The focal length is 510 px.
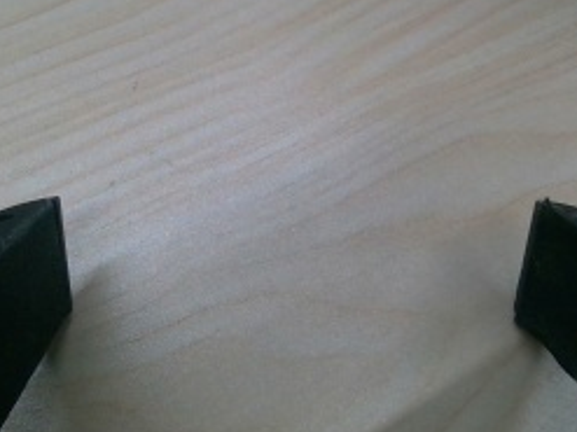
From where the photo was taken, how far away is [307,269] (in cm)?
10.6

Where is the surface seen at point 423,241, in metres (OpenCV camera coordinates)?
(0.028, 0.005, 0.110)

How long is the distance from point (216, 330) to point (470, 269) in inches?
2.10

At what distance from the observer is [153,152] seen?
4.51 inches

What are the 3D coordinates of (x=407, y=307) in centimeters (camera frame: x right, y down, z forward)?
(2.3, 1.8, 10.4)

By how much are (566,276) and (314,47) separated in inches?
3.17

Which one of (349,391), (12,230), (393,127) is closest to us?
(12,230)

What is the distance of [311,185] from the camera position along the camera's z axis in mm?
114

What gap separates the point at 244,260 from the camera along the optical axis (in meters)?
0.11

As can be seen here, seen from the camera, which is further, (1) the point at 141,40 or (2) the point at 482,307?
(1) the point at 141,40

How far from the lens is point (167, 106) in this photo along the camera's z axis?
120 mm

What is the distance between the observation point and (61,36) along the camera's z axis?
0.13 m

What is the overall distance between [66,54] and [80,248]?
54 mm

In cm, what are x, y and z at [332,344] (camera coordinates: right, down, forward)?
(0.8, 2.5, 10.0)

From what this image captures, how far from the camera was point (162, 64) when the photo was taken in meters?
0.12

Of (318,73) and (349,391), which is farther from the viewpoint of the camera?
(318,73)

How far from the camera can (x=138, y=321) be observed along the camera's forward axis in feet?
0.33

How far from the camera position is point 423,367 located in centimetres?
9.9

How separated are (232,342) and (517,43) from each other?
0.343ft

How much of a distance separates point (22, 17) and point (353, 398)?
12.5 cm

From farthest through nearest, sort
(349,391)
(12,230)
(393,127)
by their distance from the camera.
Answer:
(393,127)
(349,391)
(12,230)

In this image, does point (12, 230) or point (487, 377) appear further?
point (487, 377)

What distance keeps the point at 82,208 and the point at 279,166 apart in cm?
4.5
